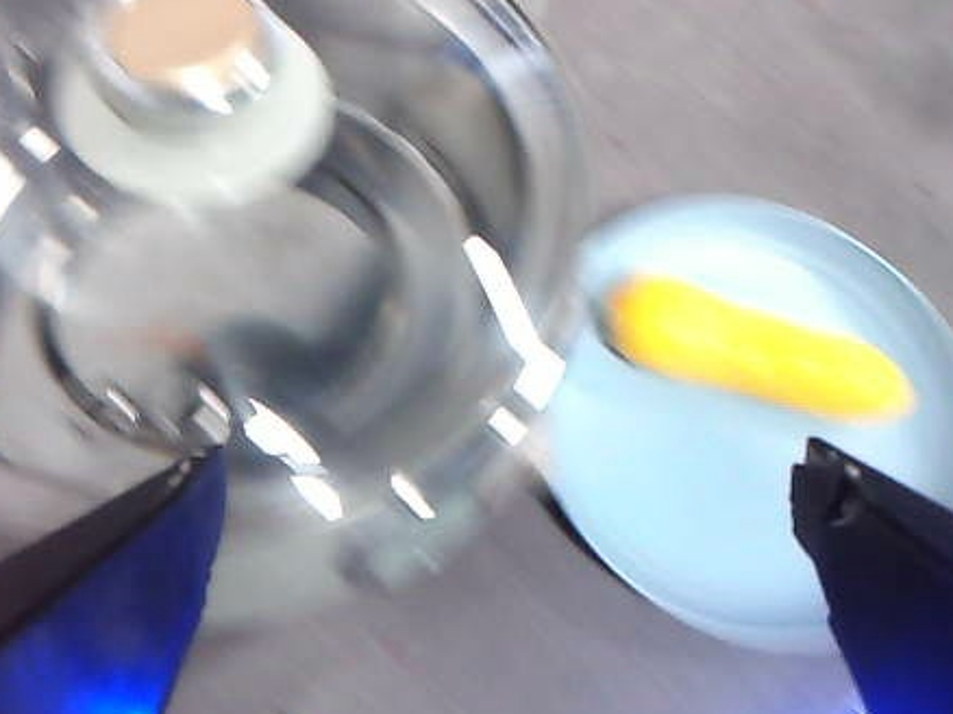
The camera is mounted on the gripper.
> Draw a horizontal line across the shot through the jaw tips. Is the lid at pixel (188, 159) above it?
yes
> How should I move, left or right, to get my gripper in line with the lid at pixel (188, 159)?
left
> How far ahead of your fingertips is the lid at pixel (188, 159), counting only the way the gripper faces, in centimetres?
13.9
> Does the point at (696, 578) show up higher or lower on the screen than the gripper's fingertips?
lower
